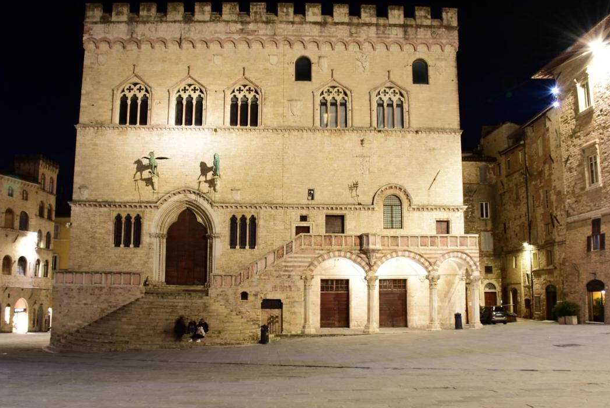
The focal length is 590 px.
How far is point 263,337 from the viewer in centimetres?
2662

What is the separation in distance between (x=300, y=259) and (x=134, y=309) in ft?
28.3

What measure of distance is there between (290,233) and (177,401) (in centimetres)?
2199

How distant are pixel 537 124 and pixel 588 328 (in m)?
17.4

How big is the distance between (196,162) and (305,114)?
6.92 metres

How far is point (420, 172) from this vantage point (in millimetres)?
34130

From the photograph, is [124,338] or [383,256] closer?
[124,338]

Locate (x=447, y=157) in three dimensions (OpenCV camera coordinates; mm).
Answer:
(8364, -2723, 34363)

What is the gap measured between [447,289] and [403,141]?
349 inches

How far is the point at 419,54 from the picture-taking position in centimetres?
3544

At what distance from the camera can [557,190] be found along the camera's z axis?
124 feet

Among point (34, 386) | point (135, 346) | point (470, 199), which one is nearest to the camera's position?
point (34, 386)

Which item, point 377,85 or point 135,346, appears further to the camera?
point 377,85

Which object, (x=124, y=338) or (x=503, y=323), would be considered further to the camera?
(x=503, y=323)

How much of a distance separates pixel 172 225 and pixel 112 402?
22.8 m

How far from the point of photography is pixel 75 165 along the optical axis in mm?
33097

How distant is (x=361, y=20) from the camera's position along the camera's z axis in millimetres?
35141

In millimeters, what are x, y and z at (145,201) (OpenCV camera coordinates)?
(-9005, -151, 32996)

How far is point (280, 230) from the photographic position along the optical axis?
33.2 meters

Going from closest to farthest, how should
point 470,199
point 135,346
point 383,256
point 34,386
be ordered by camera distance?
point 34,386, point 135,346, point 383,256, point 470,199

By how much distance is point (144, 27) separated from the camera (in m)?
34.6

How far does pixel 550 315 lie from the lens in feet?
127

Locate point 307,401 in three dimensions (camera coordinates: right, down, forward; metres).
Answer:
(0.05, 3.84, 11.40)
